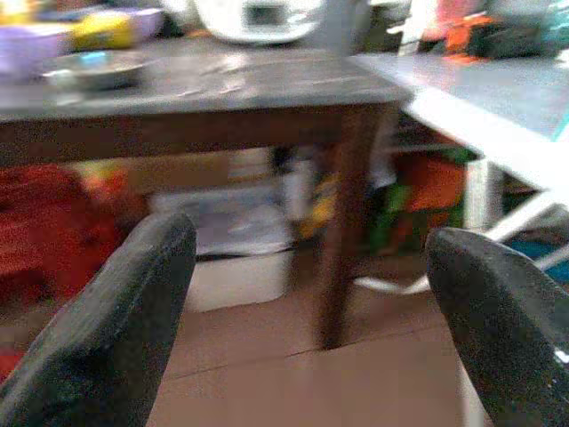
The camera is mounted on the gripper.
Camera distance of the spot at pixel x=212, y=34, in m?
0.988 meters
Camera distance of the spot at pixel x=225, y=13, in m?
0.830 meters
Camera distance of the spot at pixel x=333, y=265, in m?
0.805 meters
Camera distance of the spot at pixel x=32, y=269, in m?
0.789 meters
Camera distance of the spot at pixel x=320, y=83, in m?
0.594 meters
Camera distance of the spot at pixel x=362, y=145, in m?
0.632 meters
